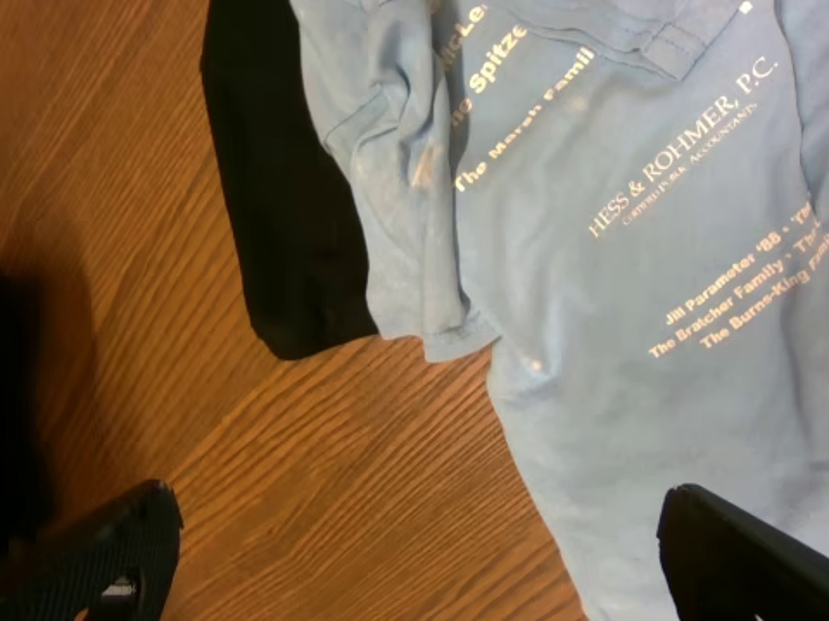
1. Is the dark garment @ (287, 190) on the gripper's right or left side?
Left.
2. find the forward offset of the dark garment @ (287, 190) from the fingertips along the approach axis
231 mm.
